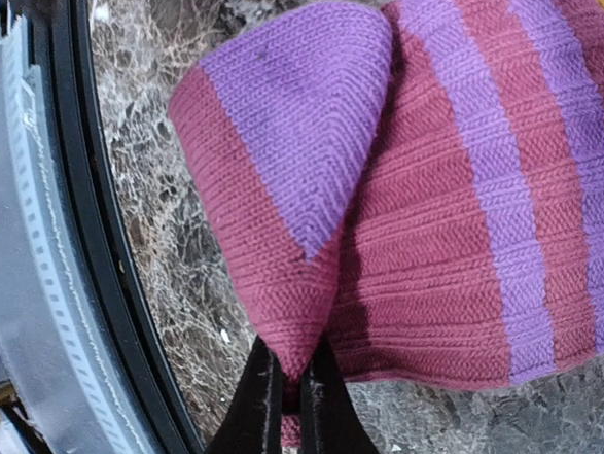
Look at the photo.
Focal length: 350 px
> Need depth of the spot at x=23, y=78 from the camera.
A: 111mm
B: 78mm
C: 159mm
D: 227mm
C
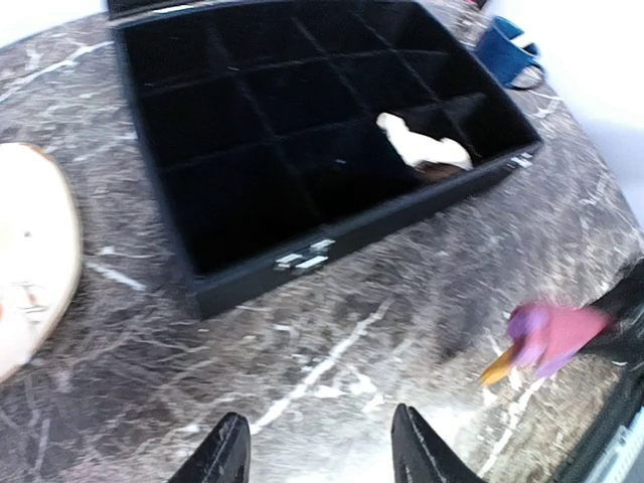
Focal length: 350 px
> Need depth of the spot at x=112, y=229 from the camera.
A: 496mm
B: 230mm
B
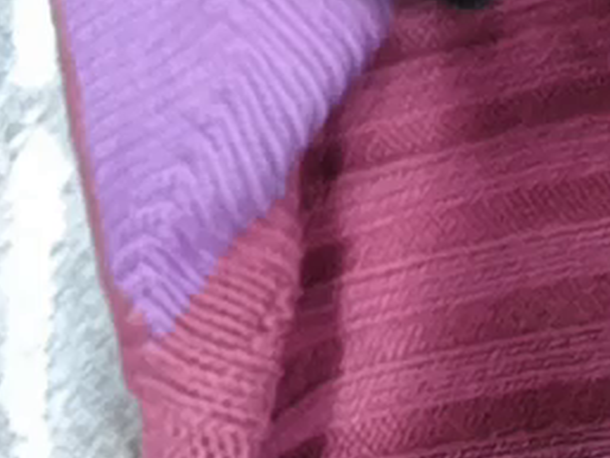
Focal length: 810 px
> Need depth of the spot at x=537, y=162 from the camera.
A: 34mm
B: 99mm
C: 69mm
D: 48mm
B
